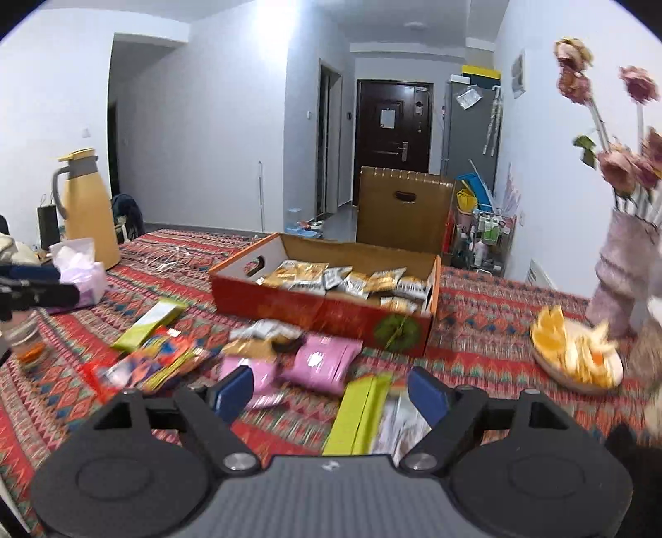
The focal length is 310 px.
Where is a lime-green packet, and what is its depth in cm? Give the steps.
Pixel: (356, 414)
Endpoints: (338, 407), (380, 422)
Span in pixels = sqrt((380 - 338)^2 + (422 - 407)^2) = 45 px
Actual span ≈ 4.0 cm
Depth = focal length * actual span / span in pixels = 310 * 4.0 / 45 = 27.6 cm
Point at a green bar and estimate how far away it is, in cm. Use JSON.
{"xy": [151, 317], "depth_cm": 40.1}
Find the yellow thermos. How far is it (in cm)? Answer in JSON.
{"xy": [85, 207], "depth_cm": 51.3}
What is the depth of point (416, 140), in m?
4.021
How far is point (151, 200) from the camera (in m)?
3.376
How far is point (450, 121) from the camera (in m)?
2.375
